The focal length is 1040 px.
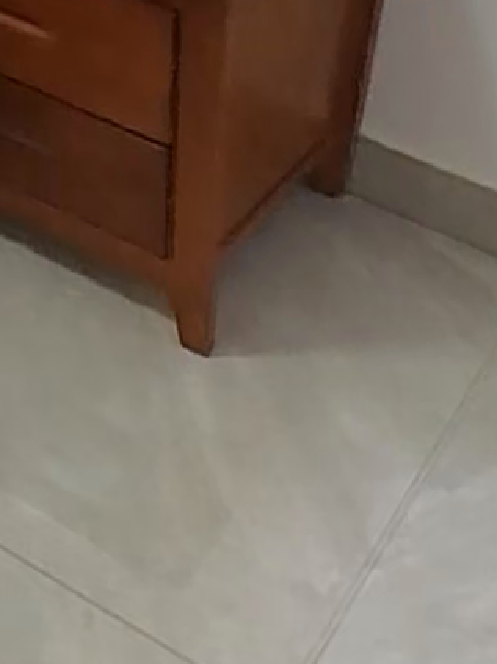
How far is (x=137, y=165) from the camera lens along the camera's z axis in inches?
40.74

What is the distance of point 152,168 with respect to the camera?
40.55 inches

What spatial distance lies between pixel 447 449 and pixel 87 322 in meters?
0.426

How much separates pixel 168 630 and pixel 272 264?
50.4 centimetres

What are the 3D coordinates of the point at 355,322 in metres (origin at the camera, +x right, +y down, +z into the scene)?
(0.129, -0.012, 1.255)

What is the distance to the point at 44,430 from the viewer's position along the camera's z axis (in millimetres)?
1081

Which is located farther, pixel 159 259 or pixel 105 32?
pixel 159 259

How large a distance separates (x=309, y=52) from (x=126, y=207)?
0.280 metres

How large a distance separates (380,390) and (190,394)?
21.3 cm

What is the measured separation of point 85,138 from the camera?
104.6 cm

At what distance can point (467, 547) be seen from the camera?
1036mm

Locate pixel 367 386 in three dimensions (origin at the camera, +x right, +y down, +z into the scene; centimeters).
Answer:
(13.3, 6.1, 116.2)

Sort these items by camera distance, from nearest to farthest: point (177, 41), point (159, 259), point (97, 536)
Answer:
point (177, 41)
point (97, 536)
point (159, 259)

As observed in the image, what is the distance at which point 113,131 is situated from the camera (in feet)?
3.342

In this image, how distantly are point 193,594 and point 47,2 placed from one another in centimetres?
56.0

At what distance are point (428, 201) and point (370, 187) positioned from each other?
0.077 meters

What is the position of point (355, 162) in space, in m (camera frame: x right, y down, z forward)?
(0.136, -0.216, 1.324)

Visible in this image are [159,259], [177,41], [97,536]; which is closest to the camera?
[177,41]

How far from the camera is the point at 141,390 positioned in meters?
1.125

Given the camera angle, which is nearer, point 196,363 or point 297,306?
point 196,363

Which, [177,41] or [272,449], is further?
[272,449]

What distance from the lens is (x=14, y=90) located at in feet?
3.423

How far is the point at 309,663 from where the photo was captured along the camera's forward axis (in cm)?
93.0
